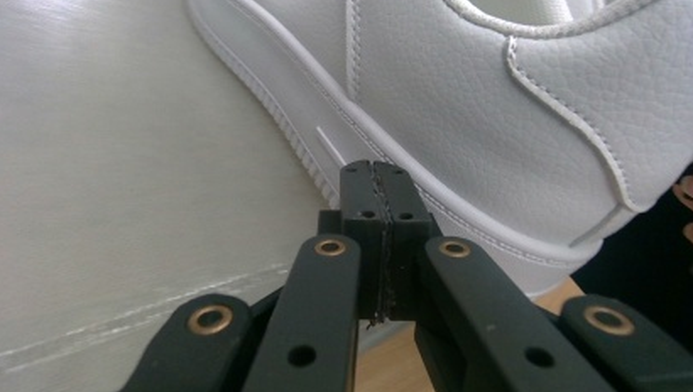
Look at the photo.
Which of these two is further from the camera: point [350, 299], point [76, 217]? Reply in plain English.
That's point [76, 217].
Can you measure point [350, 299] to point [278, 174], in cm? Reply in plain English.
Estimated: 34.3 centimetres.
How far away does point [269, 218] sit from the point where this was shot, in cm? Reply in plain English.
That's 35.6 centimetres.
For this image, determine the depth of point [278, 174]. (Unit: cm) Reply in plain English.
39.5 centimetres or so.
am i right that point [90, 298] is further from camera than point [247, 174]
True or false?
false
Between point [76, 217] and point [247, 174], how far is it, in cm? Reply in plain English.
Around 14.8 centimetres, point to point.
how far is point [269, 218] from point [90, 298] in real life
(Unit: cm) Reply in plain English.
15.4 centimetres or so.
